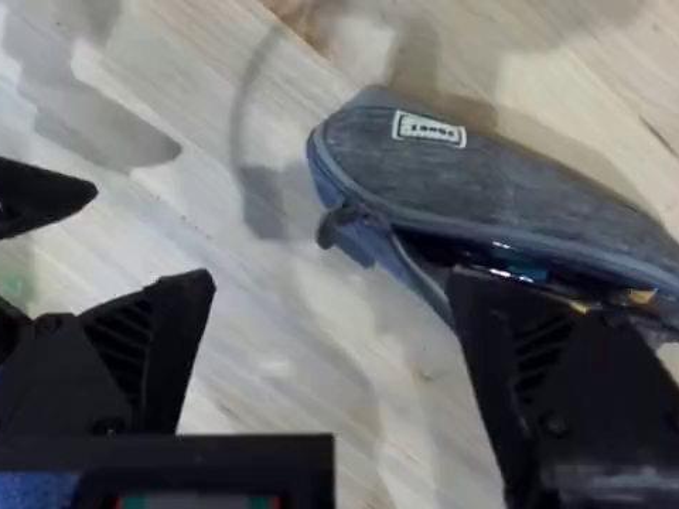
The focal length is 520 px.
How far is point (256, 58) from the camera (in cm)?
30.2
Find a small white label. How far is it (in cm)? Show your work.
Position in the image: (412, 126)
Opposite edges: (394, 124), (465, 134)
Apparent span = sqrt((465 - 394)^2 + (134 - 124)^2) = 72 px
Actual span: about 3.7 cm
Distance = focal length * actual span / apparent span = 520 * 3.7 / 72 = 26.7 cm
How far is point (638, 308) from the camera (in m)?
0.294
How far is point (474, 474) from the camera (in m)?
0.402
